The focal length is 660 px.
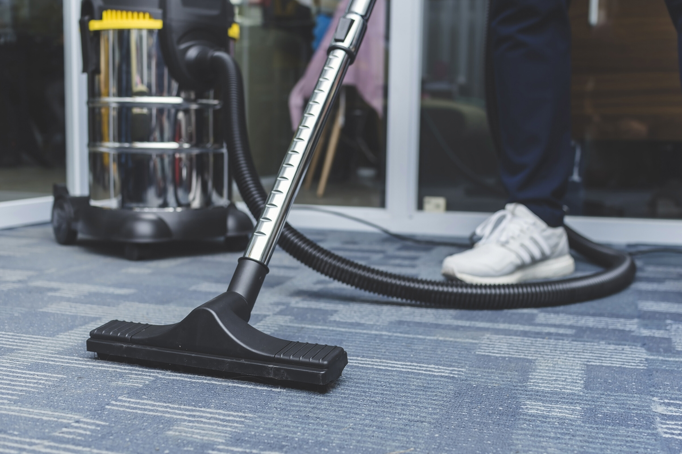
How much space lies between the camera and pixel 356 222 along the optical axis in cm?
195

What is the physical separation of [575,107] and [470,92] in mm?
299

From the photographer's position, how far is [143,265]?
4.41ft

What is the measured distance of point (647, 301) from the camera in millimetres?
1099

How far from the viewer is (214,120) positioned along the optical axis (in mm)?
1520

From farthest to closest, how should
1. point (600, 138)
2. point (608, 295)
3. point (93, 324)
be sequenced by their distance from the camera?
point (600, 138) > point (608, 295) > point (93, 324)

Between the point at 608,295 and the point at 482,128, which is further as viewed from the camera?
the point at 482,128

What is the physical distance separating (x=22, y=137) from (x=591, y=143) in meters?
1.62

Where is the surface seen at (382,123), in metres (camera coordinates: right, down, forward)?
(0.13, -0.31, 1.99)

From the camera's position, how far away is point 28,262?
52.1 inches

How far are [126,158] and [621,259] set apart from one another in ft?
3.45

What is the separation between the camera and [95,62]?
1.44m

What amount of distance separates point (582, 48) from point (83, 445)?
1715mm

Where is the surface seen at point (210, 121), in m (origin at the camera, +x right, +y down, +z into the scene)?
(-0.30, -0.24, 1.51)

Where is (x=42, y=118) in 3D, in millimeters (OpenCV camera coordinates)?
(-879, -319, 1931)

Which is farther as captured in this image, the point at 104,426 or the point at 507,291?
the point at 507,291

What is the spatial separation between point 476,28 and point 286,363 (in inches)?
59.4

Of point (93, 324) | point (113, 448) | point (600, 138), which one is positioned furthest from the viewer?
point (600, 138)

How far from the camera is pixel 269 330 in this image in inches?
34.3

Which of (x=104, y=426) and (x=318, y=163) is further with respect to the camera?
(x=318, y=163)

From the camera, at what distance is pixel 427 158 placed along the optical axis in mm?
1962

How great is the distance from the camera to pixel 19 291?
1.07 metres

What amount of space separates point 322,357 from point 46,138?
1613mm
